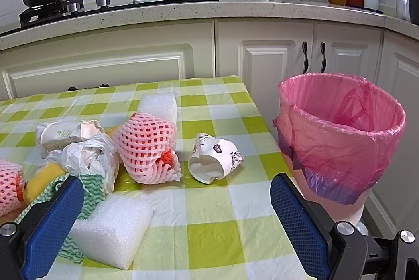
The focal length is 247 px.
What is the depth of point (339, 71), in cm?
65.8
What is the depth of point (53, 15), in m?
0.783
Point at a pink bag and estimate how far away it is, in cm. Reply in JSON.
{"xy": [341, 143], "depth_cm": 26.6}
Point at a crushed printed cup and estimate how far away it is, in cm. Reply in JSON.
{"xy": [215, 158], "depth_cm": 28.5}
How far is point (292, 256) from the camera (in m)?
0.200
